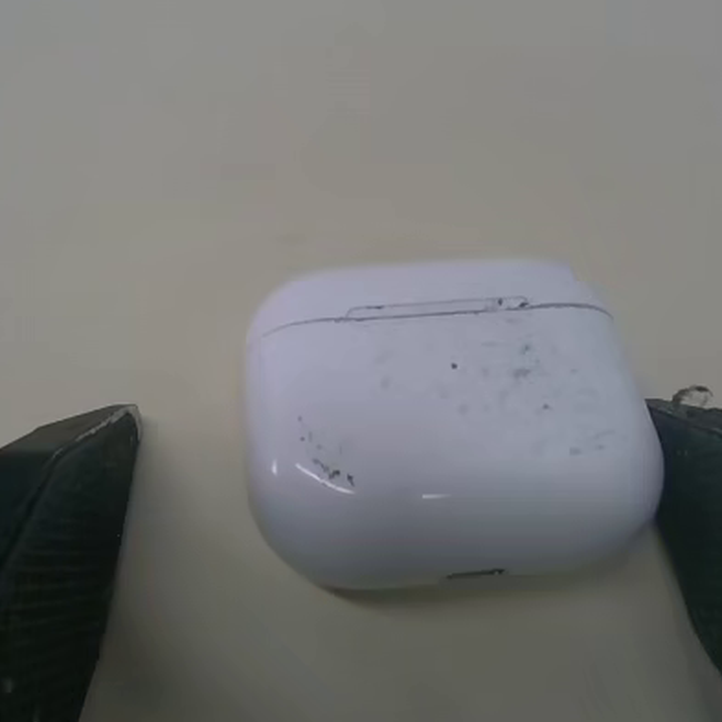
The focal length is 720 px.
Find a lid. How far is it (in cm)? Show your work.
Pixel: (438, 287)
Endpoints: (260, 309), (577, 279)
Span in pixels = sqrt((577 - 260)^2 + (309 - 279)^2) = 318 px
Physical span: about 4.2 cm
Distance = focal length * physical span / span in pixels = 720 * 4.2 / 318 = 9.5 cm
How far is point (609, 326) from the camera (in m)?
0.09
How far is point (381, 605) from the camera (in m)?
0.09
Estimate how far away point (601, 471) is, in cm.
7.9
